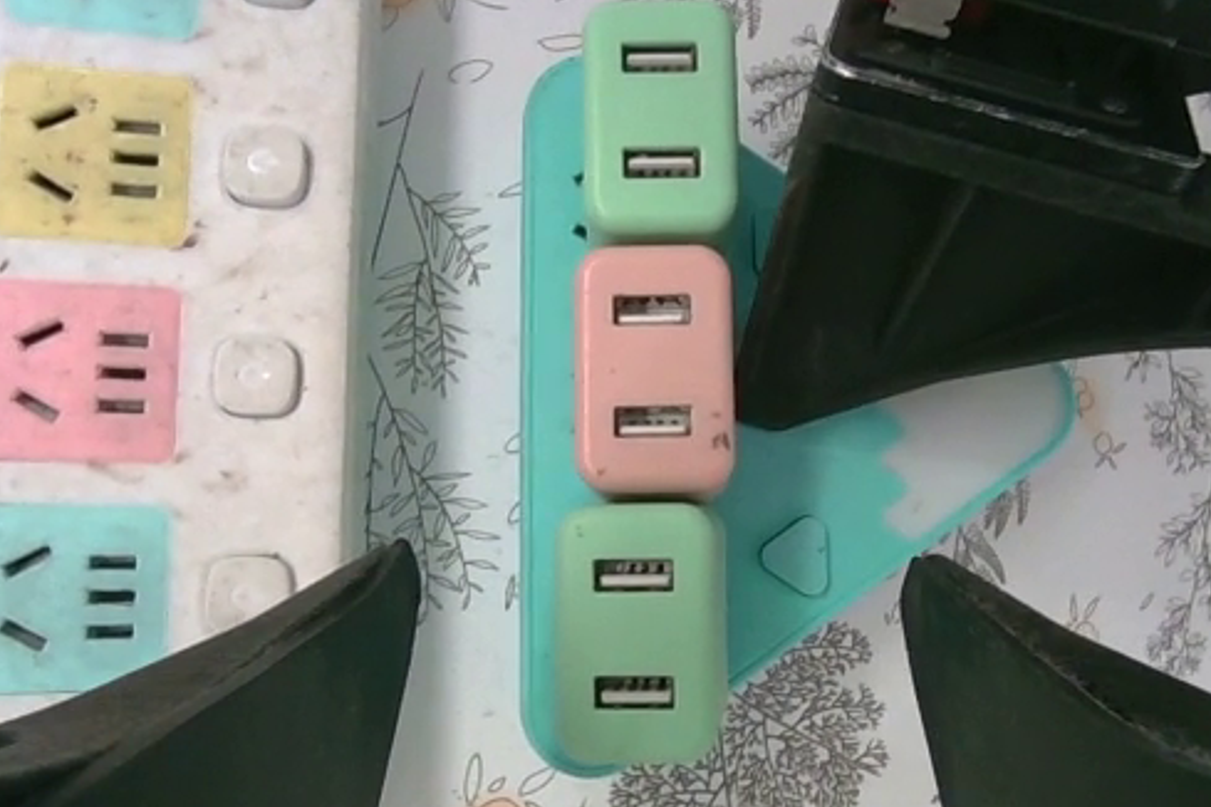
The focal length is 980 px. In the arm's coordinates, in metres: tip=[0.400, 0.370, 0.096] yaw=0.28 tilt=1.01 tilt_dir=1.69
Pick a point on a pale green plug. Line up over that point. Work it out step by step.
Pale green plug: pixel (659, 87)
Spot straight below the gripper: (652, 574)
Offset right in the image ≈ 0.000 m
Offset up in the image ≈ 0.079 m
Image right, in the arm's axes = (cos(yaw), sin(yaw)) = (cos(0.28), sin(0.28)) = (0.961, 0.276)
Image up, in the arm's axes = (-sin(yaw), cos(yaw)) = (-0.276, 0.961)
Move = offset right · image right + offset up · image up = 0.000 · (0.961, 0.276) + 0.079 · (-0.276, 0.961) = (-0.022, 0.076) m
Target = tip + move = (0.400, 0.370) + (-0.022, 0.076) = (0.378, 0.446) m
Distance to move = √((-0.022)² + 0.076²) = 0.079 m
Lined up before the move (within 0.02 m)? 0.079 ≥ 0.02, so no
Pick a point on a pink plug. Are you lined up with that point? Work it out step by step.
Pink plug: pixel (655, 367)
Spot straight below the gripper: (652, 574)
Offset right in the image ≈ 0.000 m
Offset up in the image ≈ 0.032 m
Image right, in the arm's axes = (cos(yaw), sin(yaw)) = (cos(0.28), sin(0.28)) = (0.961, 0.276)
Image up, in the arm's axes = (-sin(yaw), cos(yaw)) = (-0.276, 0.961)
Move = offset right · image right + offset up · image up = 0.000 · (0.961, 0.276) + 0.032 · (-0.276, 0.961) = (-0.009, 0.031) m
Target = tip + move = (0.400, 0.370) + (-0.009, 0.031) = (0.391, 0.401) m
Distance to move = √((-0.009)² + 0.031²) = 0.032 m
Lined up (within 0.02 m)? 0.032 ≥ 0.02, so no
